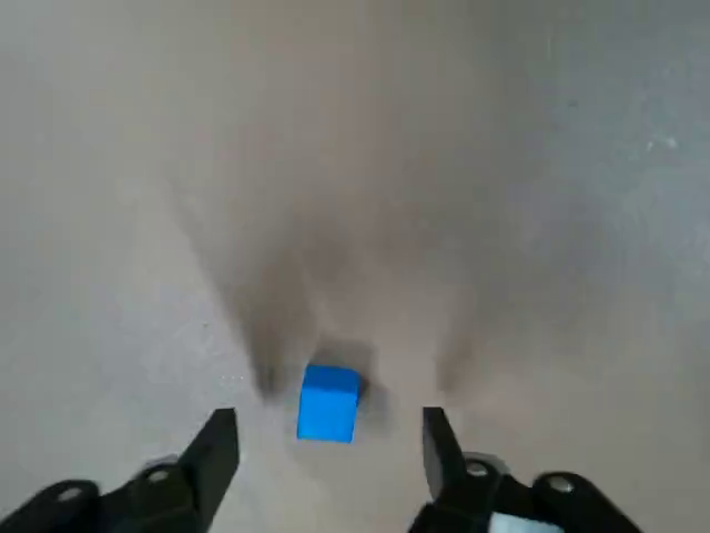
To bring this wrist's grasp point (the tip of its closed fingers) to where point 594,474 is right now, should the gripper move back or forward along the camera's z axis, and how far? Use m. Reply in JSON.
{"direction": "forward", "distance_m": 0.019}

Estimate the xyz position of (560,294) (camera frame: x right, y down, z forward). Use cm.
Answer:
(7.6, 1.0, 15.9)

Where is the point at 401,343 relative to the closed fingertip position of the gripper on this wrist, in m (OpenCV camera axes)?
(0.025, -0.026, 0.008)

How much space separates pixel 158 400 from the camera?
0.549 feet

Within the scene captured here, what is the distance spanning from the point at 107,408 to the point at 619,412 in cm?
20.2

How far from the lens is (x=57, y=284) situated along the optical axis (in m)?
0.16

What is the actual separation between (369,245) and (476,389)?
7.0cm

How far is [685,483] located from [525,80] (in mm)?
172

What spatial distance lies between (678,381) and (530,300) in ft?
0.22

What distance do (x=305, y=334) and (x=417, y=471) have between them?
7.4 centimetres

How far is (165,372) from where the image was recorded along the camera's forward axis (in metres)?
0.17

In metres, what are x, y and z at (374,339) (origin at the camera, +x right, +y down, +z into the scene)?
(0.007, 0.027, 0.163)

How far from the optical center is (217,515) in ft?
0.58

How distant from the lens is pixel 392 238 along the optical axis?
6.13 inches

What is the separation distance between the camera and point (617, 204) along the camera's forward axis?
153mm

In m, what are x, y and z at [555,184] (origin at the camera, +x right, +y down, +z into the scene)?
(0.070, -0.030, 0.151)

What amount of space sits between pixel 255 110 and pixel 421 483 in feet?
0.52

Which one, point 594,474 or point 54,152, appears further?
point 594,474

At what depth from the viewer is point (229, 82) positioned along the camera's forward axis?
0.475 feet

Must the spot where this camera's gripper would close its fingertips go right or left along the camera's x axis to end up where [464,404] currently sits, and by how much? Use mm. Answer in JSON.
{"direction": "right", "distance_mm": 51}

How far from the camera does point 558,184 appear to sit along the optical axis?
151mm

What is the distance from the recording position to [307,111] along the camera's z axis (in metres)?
0.15

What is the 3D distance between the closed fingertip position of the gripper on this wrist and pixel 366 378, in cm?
2.0

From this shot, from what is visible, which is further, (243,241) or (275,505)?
(275,505)
